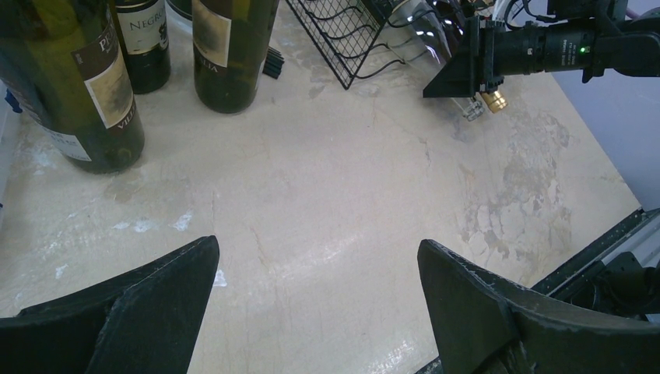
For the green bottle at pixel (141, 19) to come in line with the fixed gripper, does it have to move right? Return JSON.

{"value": true}

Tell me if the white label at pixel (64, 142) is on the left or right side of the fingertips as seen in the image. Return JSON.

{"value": "left"}

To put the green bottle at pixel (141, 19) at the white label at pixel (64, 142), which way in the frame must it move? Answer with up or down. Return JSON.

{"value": "down"}

